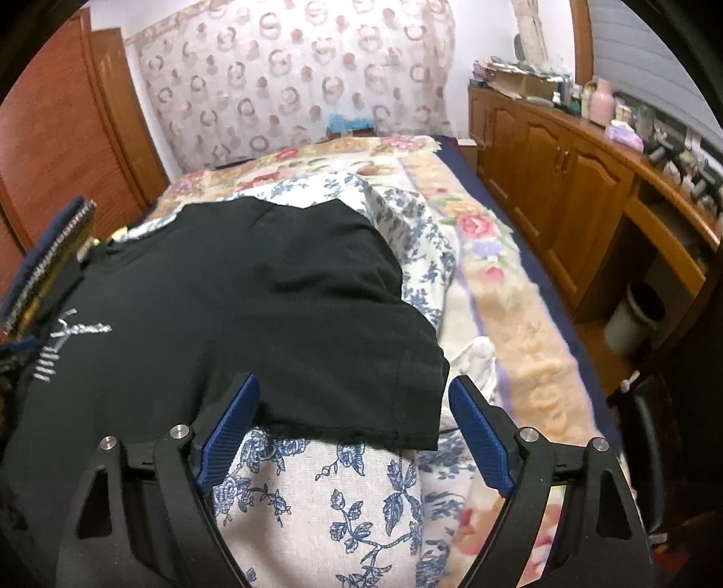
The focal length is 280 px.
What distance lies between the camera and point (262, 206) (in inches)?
10.11

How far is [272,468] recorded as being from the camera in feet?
0.366

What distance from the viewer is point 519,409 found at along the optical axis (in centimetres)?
33.2

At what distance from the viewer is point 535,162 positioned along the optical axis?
100.6 cm

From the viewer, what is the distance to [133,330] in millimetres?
188

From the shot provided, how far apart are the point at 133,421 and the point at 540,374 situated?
0.500m

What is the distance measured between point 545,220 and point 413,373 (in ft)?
4.410

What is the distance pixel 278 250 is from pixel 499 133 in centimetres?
168.8

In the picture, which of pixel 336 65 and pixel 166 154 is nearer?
pixel 336 65

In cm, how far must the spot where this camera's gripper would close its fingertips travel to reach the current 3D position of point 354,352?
1.6

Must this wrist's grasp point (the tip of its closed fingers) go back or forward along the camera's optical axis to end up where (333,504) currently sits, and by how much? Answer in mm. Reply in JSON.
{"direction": "back", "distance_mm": 31}

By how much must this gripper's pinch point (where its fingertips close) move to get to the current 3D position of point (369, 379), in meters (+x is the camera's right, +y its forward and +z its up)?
(0.007, 0.002, -0.002)

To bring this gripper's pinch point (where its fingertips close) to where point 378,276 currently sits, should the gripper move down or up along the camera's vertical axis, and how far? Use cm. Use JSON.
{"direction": "up", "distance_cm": 5.2}

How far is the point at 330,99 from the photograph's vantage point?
1.559m

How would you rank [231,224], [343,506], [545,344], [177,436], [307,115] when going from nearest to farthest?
[177,436] < [343,506] < [231,224] < [545,344] < [307,115]

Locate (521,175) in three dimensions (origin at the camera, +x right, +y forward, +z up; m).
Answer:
(0.892, 1.177, 0.658)

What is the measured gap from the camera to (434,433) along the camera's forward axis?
11.5 centimetres

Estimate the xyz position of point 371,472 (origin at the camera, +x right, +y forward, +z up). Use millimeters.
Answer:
(8, 106, -77)

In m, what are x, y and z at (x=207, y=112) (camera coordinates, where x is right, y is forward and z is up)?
(-1.091, 1.518, 1.393)

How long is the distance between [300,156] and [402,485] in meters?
1.347

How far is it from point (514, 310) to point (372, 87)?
70.44 inches

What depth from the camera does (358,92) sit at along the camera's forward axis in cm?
151.5

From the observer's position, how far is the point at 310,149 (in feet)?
3.962

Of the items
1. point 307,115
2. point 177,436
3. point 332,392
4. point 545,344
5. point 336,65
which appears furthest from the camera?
point 307,115

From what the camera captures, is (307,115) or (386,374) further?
(307,115)

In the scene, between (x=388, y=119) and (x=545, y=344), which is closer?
(x=545, y=344)

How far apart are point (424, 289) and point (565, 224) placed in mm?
946
